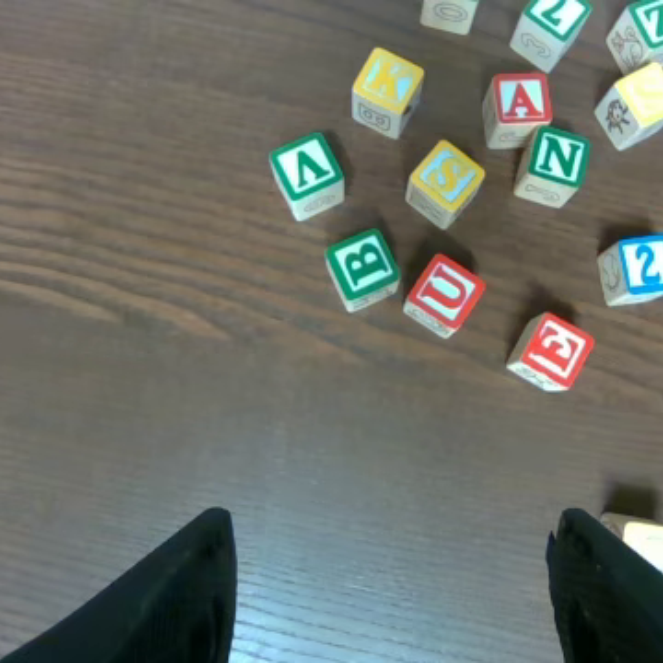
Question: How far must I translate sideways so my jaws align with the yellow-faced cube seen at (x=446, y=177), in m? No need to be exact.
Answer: 0.03m to the right

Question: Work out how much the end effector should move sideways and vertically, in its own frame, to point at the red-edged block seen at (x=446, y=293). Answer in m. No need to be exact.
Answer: 0.03m to the right; 0.04m down

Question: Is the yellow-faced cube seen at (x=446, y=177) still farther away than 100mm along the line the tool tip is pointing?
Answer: yes

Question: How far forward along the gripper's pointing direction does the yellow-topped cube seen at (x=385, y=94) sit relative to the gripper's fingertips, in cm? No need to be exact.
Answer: ~27cm

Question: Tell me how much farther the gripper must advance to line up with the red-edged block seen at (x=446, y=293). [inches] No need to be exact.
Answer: ~8in

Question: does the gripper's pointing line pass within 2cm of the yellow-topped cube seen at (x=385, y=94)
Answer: no

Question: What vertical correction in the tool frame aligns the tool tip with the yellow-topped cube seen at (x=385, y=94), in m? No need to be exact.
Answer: 0.05m up

